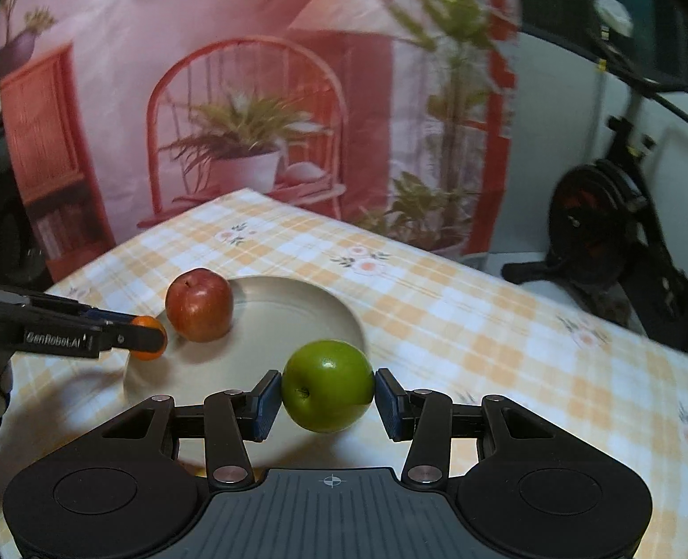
straight-line distance the red apple @ column 199, row 303 to pixel column 85, row 389	148 millimetres
the green apple @ column 327, row 391 range from camera	121 millimetres
depth to the red apple @ column 199, row 303	240 millimetres
further back: pixel column 576, row 272 or pixel column 206, row 60	Pixel column 576, row 272
range delta pixel column 130, row 122 minus pixel column 85, row 389	264 millimetres
camera-to-pixel column 78, row 229 distance	538 millimetres
depth of pixel column 151, row 333	209 millimetres
camera-to-pixel column 359, row 182 distance	748 millimetres
